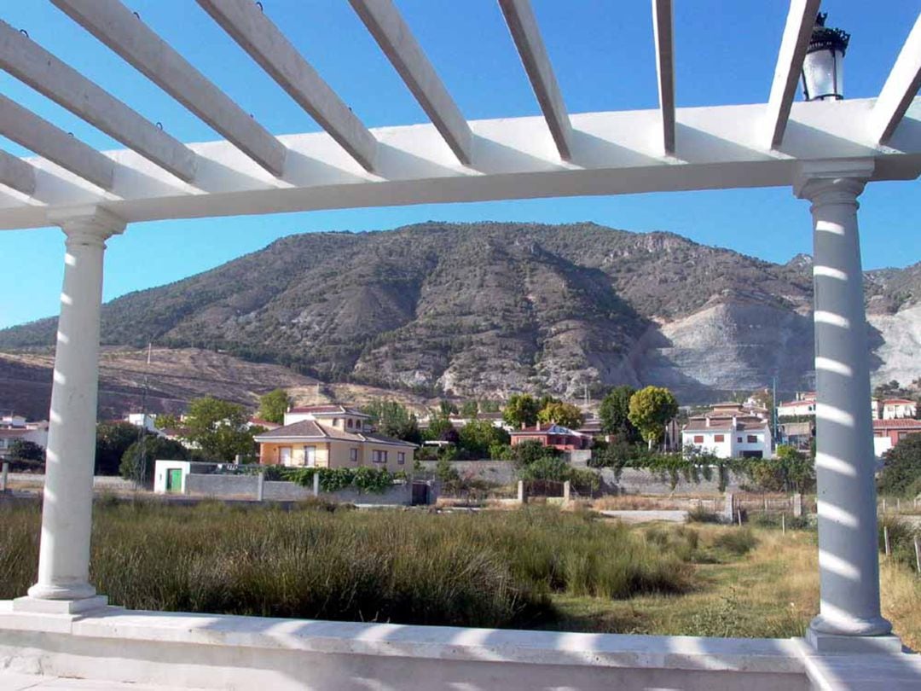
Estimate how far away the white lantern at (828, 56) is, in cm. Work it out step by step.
Opposite edges: (825, 12), (816, 101)
True size ≈ 38.5 cm
Size in the image = √((825 - 816)² + (101 - 12)²) = 89 px
Focal length ≈ 800 px
Distance = focal length × true size / size in the image = 800 × 38.5 / 89 = 346.1 cm
